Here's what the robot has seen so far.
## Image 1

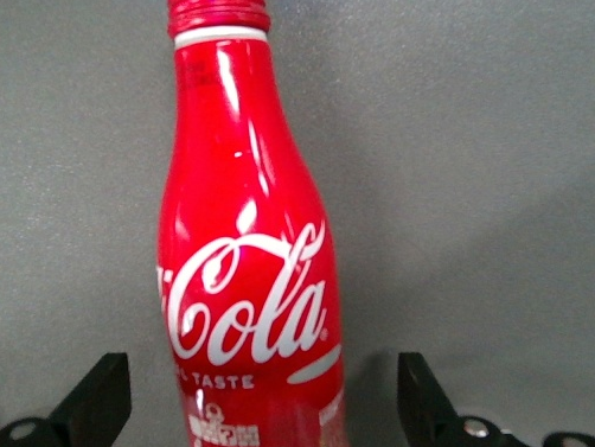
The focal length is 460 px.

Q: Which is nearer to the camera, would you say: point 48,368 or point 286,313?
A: point 286,313
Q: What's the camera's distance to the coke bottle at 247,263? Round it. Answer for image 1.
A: 0.11 meters
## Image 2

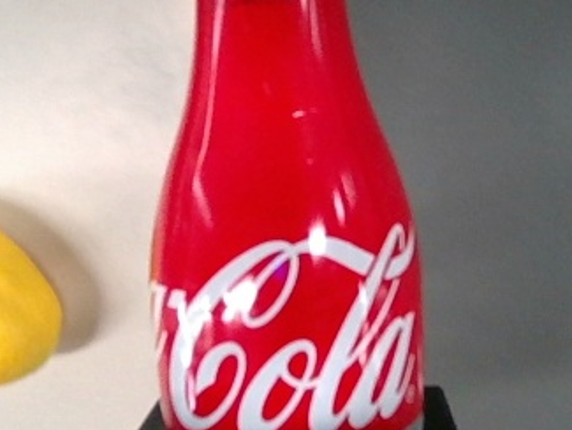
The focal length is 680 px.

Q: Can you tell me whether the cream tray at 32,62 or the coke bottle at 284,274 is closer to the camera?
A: the coke bottle
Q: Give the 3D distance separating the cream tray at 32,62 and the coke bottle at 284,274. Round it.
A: 0.22 meters
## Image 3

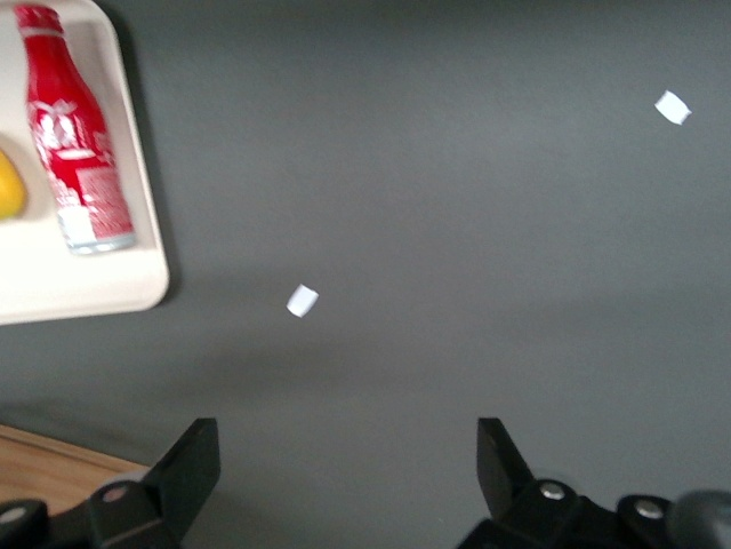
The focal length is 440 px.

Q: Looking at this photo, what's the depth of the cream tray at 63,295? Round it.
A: 0.41 meters
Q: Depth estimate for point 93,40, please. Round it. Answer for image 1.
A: 0.15 meters
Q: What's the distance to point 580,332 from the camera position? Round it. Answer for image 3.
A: 0.43 meters
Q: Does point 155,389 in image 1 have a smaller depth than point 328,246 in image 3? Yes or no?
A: yes
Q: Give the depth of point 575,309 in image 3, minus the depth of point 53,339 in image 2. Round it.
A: 0.14 meters
